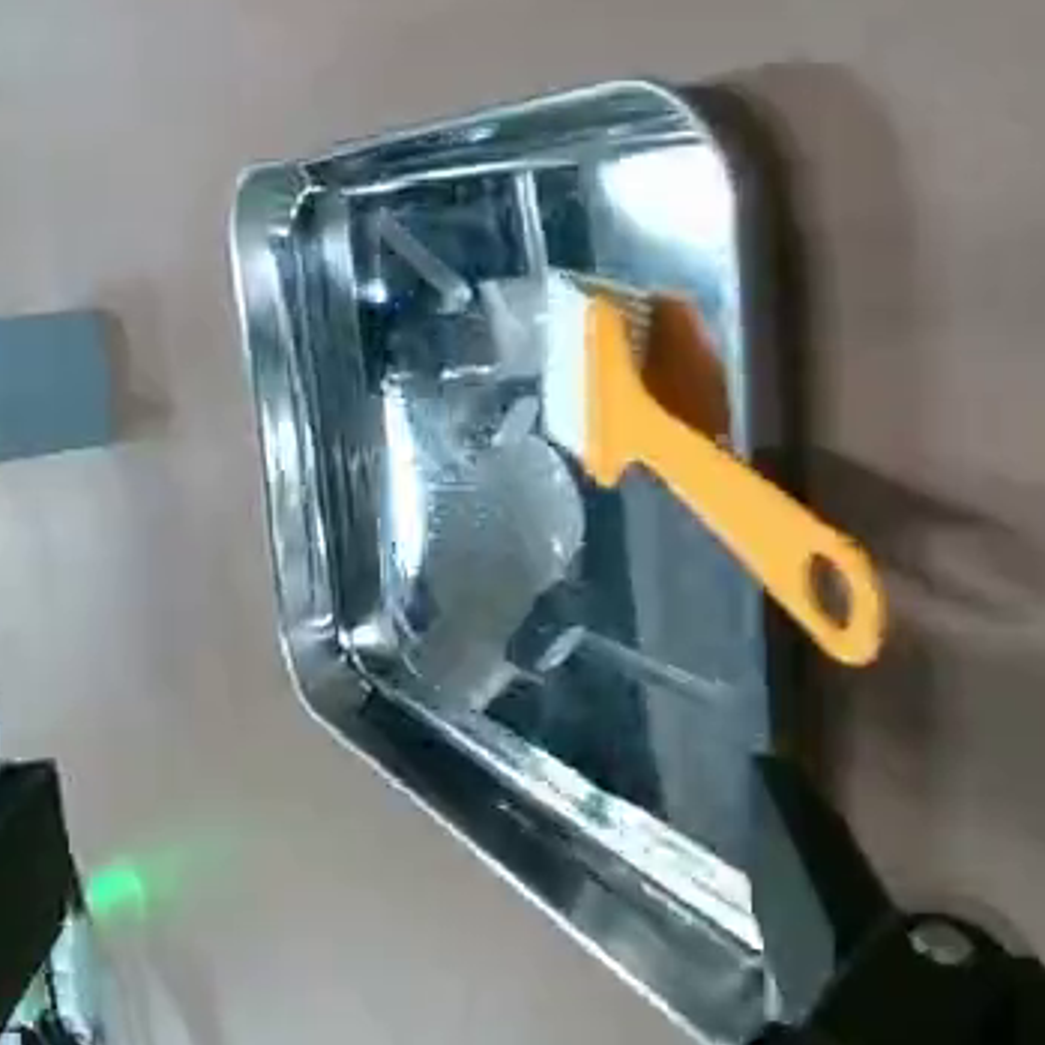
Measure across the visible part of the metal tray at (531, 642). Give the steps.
Physical span ≈ 20.9 cm
Opposite edges: (478, 115), (585, 941)
Span in pixels = √((585 - 478)² + (941 - 115)²) = 833 px
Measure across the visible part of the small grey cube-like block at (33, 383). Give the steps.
Physical span ≈ 8.8 cm
Opposite edges: (26, 315), (42, 454)
Span in pixels = √((42 - 26)² + (454 - 315)²) = 140 px
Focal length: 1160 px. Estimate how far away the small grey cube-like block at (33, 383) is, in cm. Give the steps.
Depth = focal length · physical span / span in pixels = 1160 · 8.8 / 140 = 72.9 cm
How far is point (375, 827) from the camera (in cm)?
45.5
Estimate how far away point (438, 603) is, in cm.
37.9
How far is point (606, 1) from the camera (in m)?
0.261
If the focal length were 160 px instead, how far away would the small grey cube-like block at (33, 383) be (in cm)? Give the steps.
Depth = focal length · physical span / span in pixels = 160 · 8.8 / 140 = 10.1 cm
